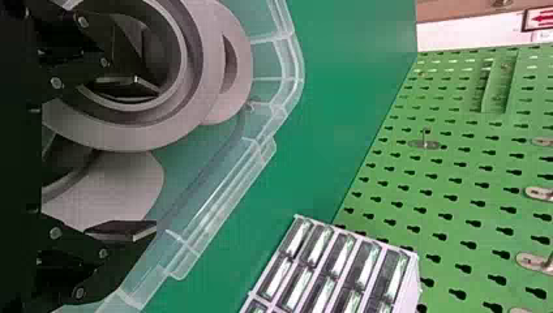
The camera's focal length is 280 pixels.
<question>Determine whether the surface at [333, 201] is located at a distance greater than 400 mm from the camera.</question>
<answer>yes</answer>
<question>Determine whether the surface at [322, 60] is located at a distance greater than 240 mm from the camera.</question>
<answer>yes</answer>
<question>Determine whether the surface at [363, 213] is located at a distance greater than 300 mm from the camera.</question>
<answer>yes</answer>
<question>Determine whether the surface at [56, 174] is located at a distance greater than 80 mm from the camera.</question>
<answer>yes</answer>
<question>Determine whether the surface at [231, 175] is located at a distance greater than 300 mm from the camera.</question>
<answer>no</answer>
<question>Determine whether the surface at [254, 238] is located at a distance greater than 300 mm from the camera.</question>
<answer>yes</answer>
